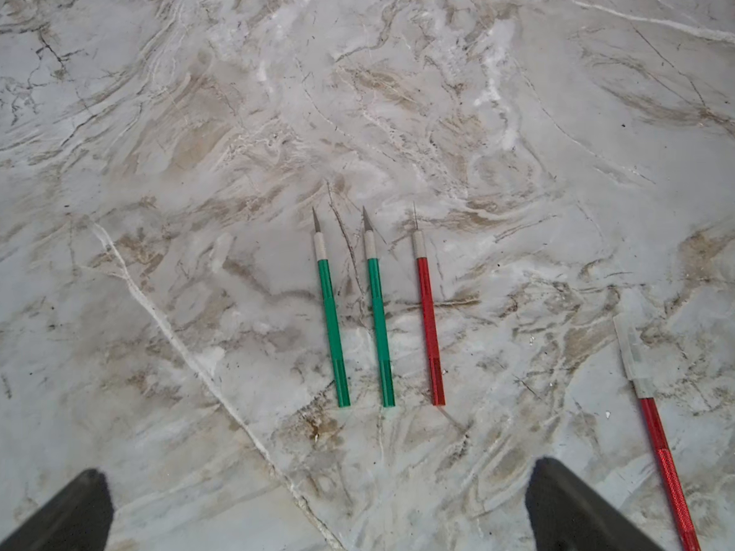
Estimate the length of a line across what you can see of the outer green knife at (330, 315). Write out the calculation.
Real size ≈ 13.0 cm
Edge pixels: (315, 212), (344, 406)
Size in the image = sqrt((344 - 315)^2 + (406 - 212)^2) = 196 px
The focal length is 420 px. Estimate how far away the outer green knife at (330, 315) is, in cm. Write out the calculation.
Depth = focal length * real size / size in the image = 420 * 13.0 / 196 = 27.9 cm
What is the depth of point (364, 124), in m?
0.35
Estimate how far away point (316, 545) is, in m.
0.24
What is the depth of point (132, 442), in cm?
26.0
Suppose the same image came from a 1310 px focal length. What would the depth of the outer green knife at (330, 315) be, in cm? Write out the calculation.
Depth = focal length * real size / size in the image = 1310 * 13.0 / 196 = 86.9 cm
